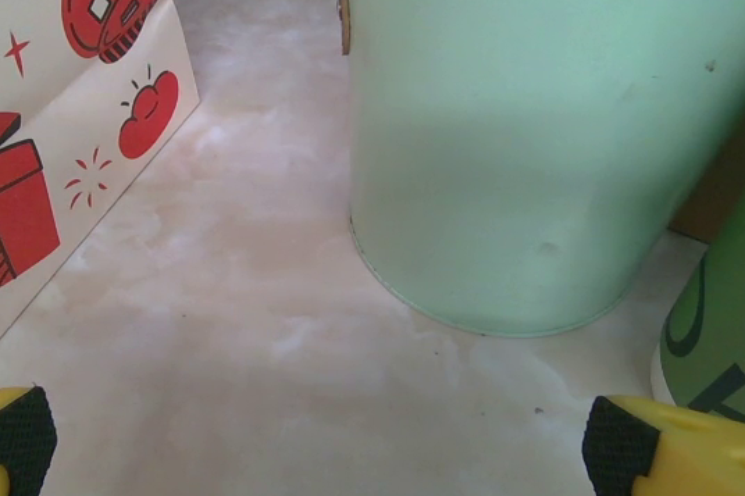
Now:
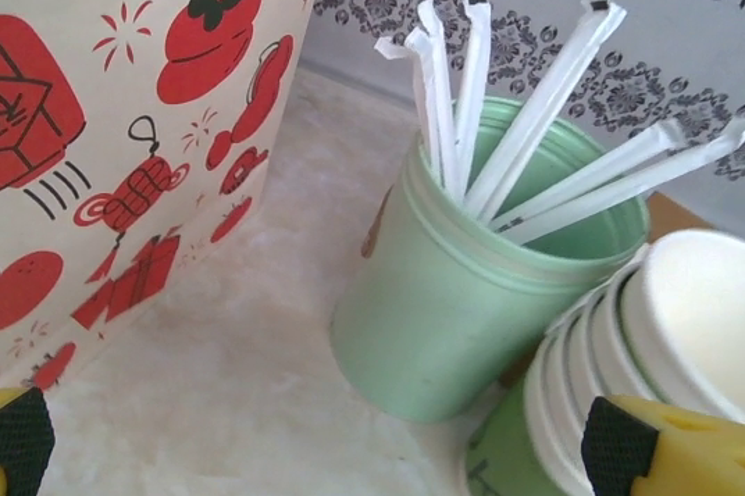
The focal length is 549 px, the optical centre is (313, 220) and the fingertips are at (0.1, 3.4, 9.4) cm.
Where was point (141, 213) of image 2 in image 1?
out of view
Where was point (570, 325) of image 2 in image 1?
out of view
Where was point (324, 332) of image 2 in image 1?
[343, 236]
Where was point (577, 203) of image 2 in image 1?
out of view
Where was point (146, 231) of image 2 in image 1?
out of view
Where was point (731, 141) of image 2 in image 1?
out of view
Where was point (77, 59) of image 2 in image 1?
out of view
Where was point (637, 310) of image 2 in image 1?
out of view
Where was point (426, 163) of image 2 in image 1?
out of view
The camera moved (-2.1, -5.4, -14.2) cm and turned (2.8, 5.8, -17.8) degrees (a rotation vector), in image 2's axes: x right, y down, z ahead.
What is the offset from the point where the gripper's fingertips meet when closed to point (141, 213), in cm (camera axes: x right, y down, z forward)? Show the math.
In image 1: out of view, so can't triangulate
Depth ≈ 24.3 cm
Right of the camera = (x − centre x) × depth ÷ focal length = (141 − 313) × 24.3 ÷ 549 = -7.6 cm
Down from the camera = (y − centre y) × depth ÷ focal length = (213 − 220) × 24.3 ÷ 549 = -0.3 cm
From the fingertips = (right, down, depth) − fingertips = (-7.6, -0.3, 24.3) − (0.1, 3.4, 9.4) = (-7.7, -3.7, 14.9) cm
Is that point where the fingertips would close? no
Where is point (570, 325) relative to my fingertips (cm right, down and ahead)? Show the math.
In image 1: out of view, so can't triangulate
Depth ≈ 22.5 cm
Right of the camera = (x − centre x) × depth ÷ focal length = (570 − 313) × 22.5 ÷ 549 = 10.5 cm
Down from the camera = (y − centre y) × depth ÷ focal length = (325 − 220) × 22.5 ÷ 549 = 4.3 cm
From the fingertips = (right, down, depth) − fingertips = (10.5, 4.3, 22.5) − (0.1, 3.4, 9.4) = (10.4, 0.9, 13.1) cm
Is that point where the fingertips would close? no
